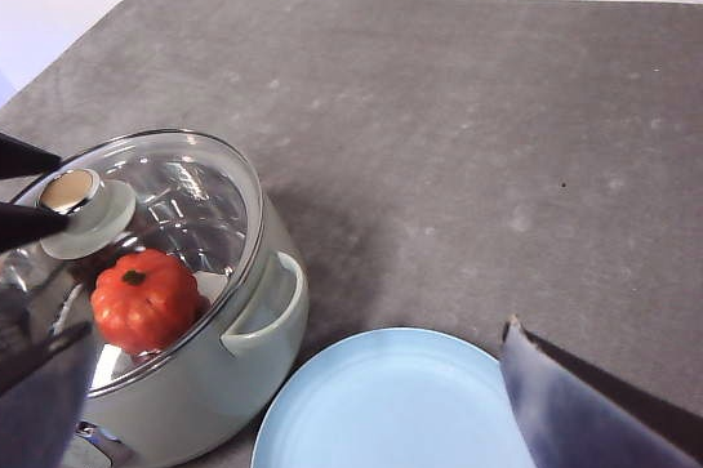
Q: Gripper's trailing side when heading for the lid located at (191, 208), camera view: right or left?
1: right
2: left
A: 1
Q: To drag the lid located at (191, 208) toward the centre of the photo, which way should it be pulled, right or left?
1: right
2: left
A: 1
